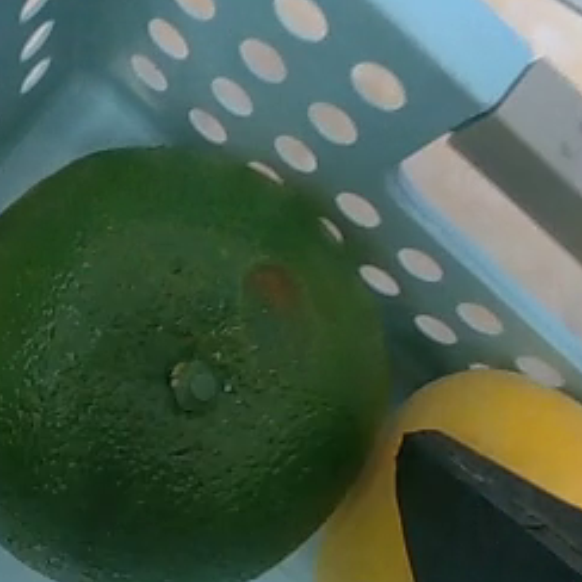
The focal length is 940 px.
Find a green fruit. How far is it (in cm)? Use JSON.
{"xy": [158, 358], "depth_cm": 13.2}
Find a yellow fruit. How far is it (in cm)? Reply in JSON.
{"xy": [523, 425], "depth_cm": 15.1}
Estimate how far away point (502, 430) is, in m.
0.151
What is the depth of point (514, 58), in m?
0.119
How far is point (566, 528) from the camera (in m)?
0.102
